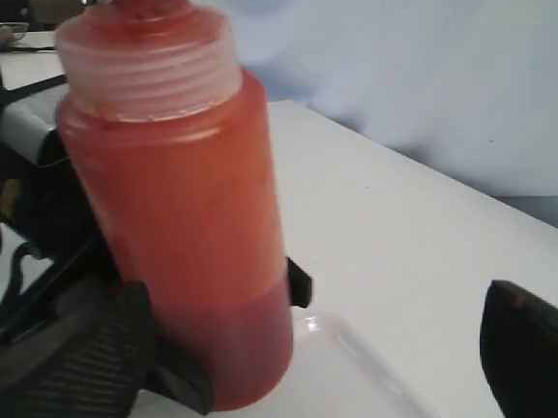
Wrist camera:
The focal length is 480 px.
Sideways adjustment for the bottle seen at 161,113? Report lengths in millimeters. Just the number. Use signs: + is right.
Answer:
-43
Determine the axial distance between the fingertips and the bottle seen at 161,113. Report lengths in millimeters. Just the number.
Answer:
38
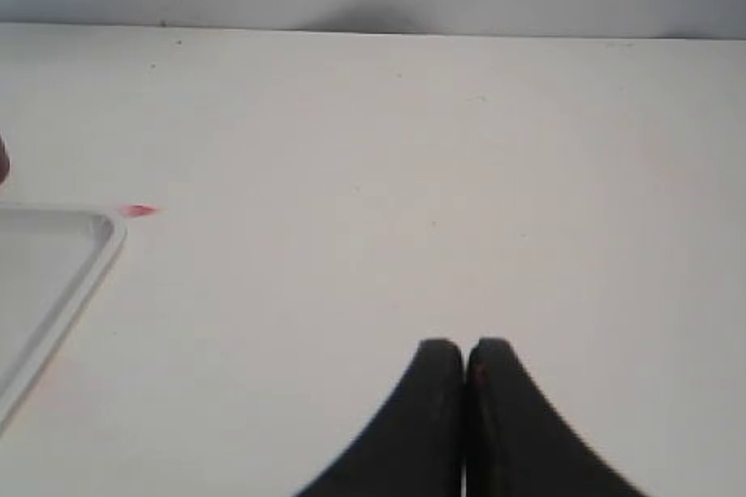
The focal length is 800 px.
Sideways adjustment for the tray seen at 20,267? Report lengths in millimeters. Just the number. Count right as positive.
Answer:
-226
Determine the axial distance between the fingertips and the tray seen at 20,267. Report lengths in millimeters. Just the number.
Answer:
289
